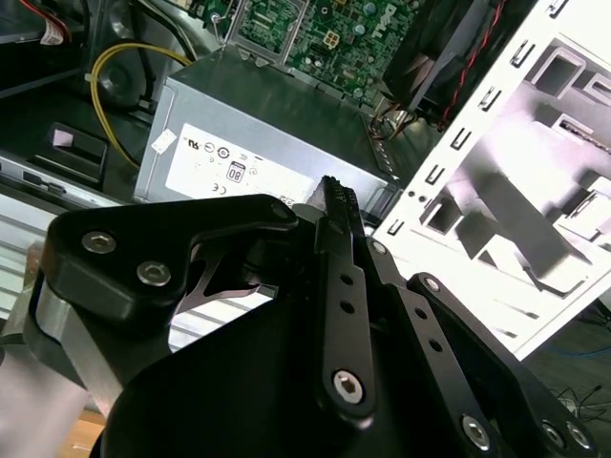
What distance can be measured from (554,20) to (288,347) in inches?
6.97

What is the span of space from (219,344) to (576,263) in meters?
0.277

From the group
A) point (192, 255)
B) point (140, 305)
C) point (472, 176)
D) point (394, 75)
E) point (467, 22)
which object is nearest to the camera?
point (140, 305)

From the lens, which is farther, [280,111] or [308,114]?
[308,114]

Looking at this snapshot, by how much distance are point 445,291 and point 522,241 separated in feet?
0.772

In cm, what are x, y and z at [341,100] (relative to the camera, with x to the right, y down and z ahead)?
(3.3, -11.4, 34.0)

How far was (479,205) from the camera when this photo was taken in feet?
1.294

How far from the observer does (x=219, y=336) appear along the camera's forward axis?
74 millimetres

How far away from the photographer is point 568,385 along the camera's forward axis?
1.857 metres

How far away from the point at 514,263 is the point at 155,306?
455 millimetres

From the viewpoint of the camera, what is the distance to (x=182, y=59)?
295 mm

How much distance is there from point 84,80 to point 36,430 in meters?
0.350

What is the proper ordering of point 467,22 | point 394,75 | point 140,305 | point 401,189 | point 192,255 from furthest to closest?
point 394,75
point 401,189
point 467,22
point 192,255
point 140,305

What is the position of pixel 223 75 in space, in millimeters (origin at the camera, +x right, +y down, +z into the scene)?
(-51, -96, 238)

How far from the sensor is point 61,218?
7.6cm

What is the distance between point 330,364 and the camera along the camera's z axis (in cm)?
6.4

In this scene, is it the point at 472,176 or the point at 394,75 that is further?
the point at 472,176

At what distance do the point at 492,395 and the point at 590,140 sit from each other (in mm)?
347

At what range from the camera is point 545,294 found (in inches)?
18.26

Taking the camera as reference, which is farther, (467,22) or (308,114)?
(308,114)

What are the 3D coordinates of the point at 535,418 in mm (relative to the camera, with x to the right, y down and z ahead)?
(46, 38, 74)

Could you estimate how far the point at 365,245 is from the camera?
0.397 ft

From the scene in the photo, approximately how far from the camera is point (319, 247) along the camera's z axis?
104 millimetres
